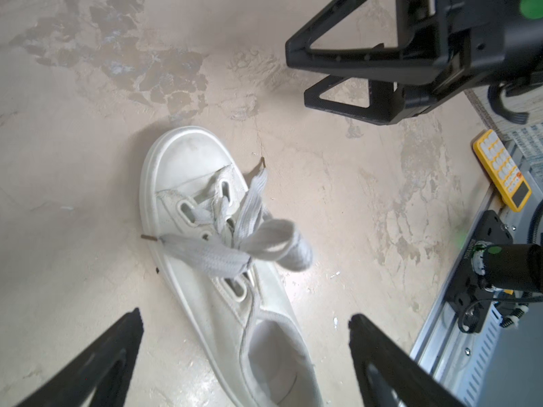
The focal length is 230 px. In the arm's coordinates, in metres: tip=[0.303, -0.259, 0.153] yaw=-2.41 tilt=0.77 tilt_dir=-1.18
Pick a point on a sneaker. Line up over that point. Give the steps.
Sneaker: at (225, 269)
Going straight down, the gripper lands at: (210, 300)
Offset right in the picture ≈ 0.001 m
Offset up in the picture ≈ 0.021 m
Picture right, in the arm's axes = (cos(yaw), sin(yaw)) = (cos(-2.41), sin(-2.41)) = (-0.744, -0.668)
Picture up, in the arm's axes = (-sin(yaw), cos(yaw)) = (0.668, -0.744)
Move = offset right · picture right + offset up · picture up = 0.001 · (-0.744, -0.668) + 0.021 · (0.668, -0.744) = (0.013, -0.016) m
Target = tip + move = (0.303, -0.259) + (0.013, -0.016) = (0.316, -0.275) m
Distance to move = √(0.013² + (-0.016)²) = 0.021 m
Lined up already (within 0.02 m)? 0.021 ≥ 0.02, so no
